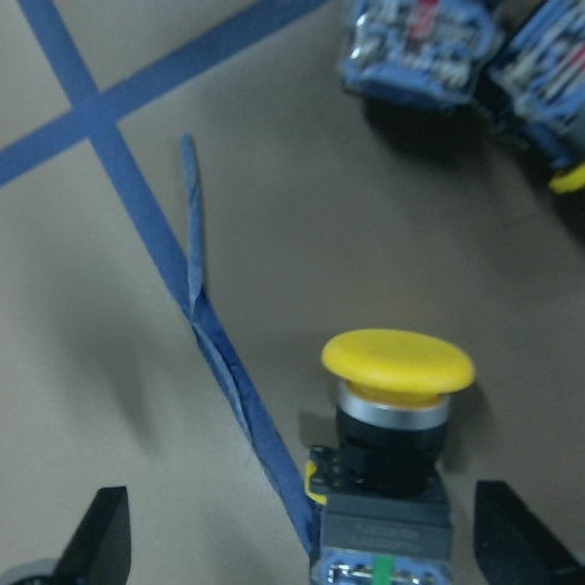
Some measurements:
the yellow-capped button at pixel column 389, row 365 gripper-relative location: Right: 0.9 in, up: 1.6 in, back: 0.5 in.
